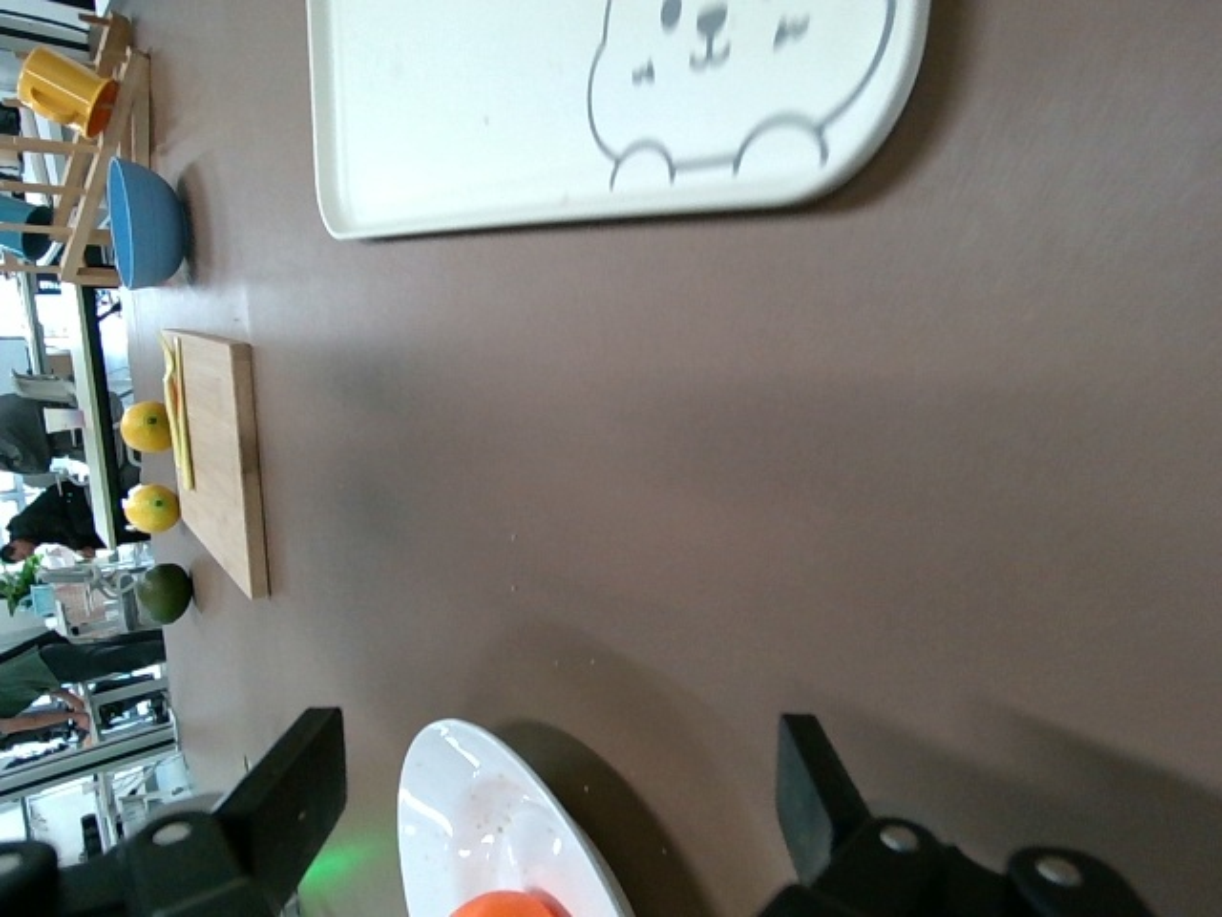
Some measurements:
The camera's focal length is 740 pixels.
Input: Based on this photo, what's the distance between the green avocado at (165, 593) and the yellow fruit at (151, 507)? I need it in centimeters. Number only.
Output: 12.2
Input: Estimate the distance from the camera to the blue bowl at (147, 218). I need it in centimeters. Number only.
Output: 74.4
